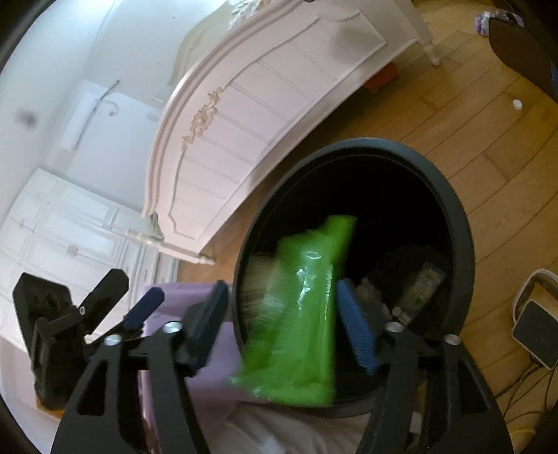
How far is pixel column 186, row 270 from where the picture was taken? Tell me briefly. Roughly 220.4 cm from the viewpoint.
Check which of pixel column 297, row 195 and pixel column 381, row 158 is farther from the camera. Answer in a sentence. Pixel column 297, row 195 is farther.
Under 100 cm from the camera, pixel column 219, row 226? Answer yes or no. no
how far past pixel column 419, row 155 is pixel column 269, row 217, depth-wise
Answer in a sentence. It's 16.6 cm deeper.
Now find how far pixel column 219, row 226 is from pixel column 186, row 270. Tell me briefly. Roughly 121.0 cm in a straight line.
